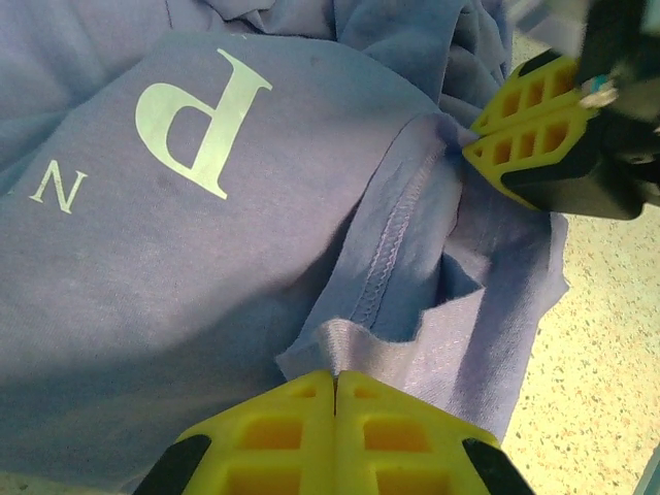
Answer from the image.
### Find the distance between the spot at pixel (489, 227) and the t-shirt at (155, 341).
The estimated distance from the t-shirt at (155, 341) to the spot at pixel (489, 227) is 137 mm.

### Find the distance between the spot at pixel (119, 88) and the spot at pixel (246, 367).
The estimated distance from the spot at pixel (246, 367) to the spot at pixel (119, 88) is 91 mm.

### Find the distance between the spot at pixel (43, 342) and the spot at pixel (402, 33).
The estimated distance from the spot at pixel (402, 33) to the spot at pixel (43, 342) is 197 mm.

### Find the distance between the spot at pixel (17, 249) and the spot at pixel (548, 353).
The estimated distance from the spot at pixel (548, 353) to the spot at pixel (17, 249) is 252 mm.

### Depth check: is the spot at pixel (489, 227) in front of the t-shirt at (155, 341) from the camera's point of view?
Nope.

### What's the depth to the spot at pixel (43, 342)?
From the lens, the spot at pixel (43, 342) is about 95 mm away.

